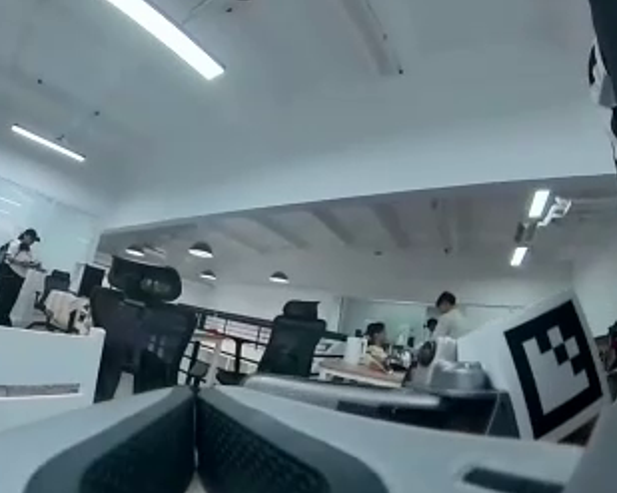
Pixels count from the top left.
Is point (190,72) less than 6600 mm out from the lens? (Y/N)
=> Y.
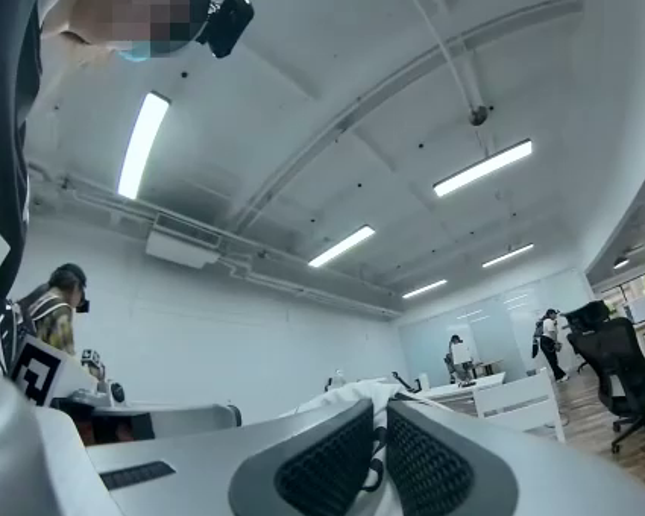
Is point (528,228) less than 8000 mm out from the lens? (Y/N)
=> Y.
